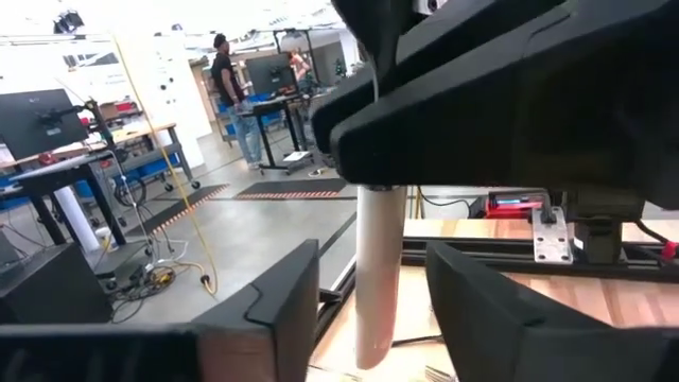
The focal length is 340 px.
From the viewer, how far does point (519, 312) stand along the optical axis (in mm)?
62

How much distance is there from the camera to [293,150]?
517.3 centimetres

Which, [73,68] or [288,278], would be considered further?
[73,68]

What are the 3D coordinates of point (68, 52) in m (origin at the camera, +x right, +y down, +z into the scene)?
(-3.507, -1.812, 4.348)

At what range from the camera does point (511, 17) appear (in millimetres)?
86

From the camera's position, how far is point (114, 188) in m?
3.261

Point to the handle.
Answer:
(378,270)

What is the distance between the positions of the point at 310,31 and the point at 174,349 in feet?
19.230

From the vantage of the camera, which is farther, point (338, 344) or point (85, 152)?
point (85, 152)

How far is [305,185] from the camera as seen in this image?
4068 mm

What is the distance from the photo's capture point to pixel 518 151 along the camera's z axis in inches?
2.94

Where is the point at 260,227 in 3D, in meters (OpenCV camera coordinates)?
(-0.760, 0.310, 3.190)

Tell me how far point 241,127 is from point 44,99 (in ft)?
8.192

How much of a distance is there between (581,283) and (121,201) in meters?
3.705

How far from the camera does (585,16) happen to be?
0.064 metres

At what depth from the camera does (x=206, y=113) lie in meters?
5.744

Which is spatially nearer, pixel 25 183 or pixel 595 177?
pixel 595 177

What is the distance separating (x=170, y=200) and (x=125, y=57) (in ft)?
6.751
